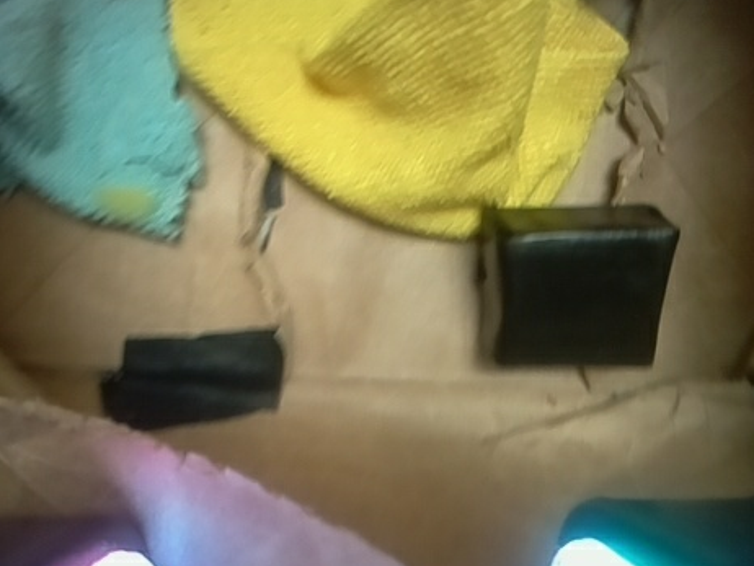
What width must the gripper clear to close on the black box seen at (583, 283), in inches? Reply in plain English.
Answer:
The black box seen at (583, 283) measures 1.9 inches across.
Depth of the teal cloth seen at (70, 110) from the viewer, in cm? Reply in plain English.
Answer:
Relative to the camera, the teal cloth seen at (70, 110) sits at a depth of 13.6 centimetres.
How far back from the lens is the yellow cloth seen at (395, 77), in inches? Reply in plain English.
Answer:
The yellow cloth seen at (395, 77) appears at a camera distance of 4.7 inches.
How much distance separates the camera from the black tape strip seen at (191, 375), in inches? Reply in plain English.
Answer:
Relative to the camera, the black tape strip seen at (191, 375) sits at a depth of 6.1 inches.
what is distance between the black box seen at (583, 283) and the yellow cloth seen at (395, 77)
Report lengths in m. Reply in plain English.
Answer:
The distance of the black box seen at (583, 283) from the yellow cloth seen at (395, 77) is about 0.068 metres.
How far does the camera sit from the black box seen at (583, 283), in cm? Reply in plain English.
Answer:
The distance between the lens and the black box seen at (583, 283) is 13.5 centimetres.
